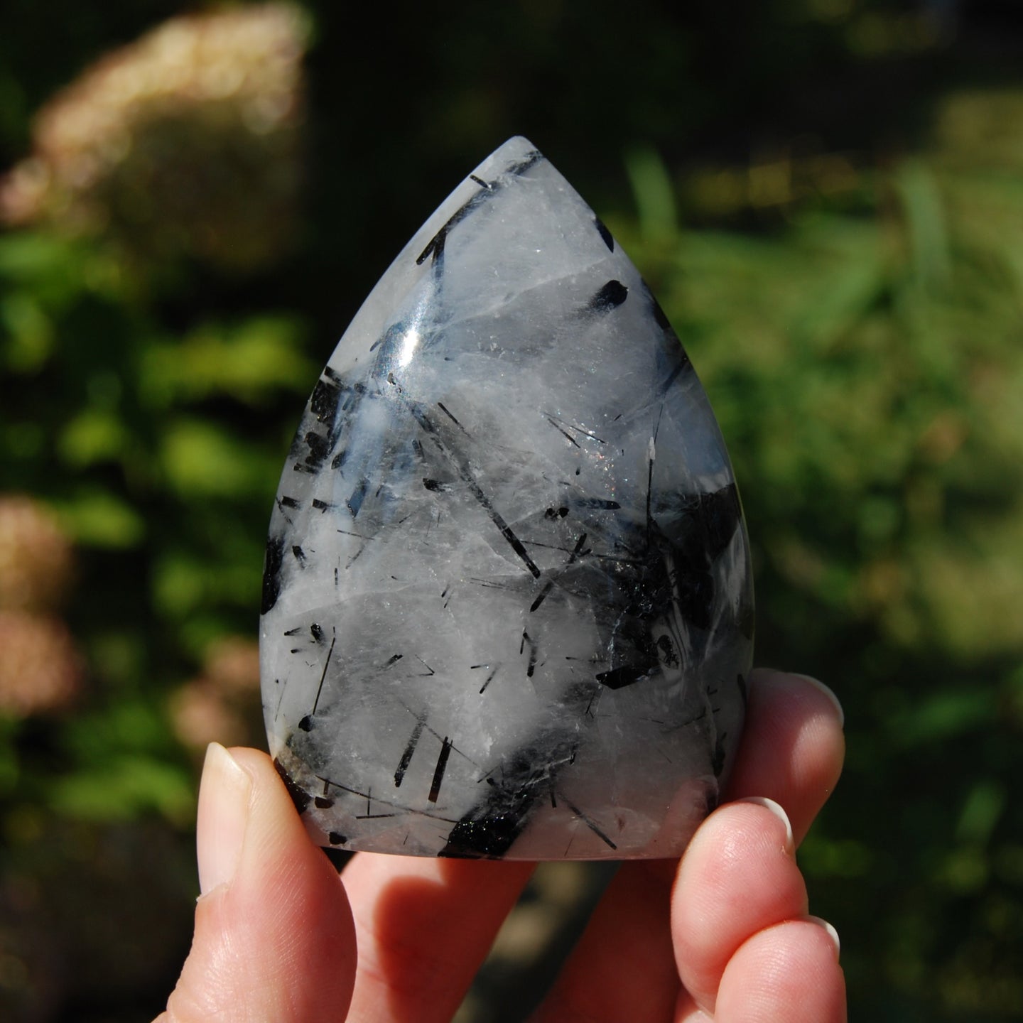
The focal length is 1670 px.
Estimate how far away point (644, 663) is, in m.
0.162
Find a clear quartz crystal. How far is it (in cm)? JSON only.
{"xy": [506, 553], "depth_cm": 16.0}
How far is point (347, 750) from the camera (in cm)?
16.4
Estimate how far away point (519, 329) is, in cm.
16.3
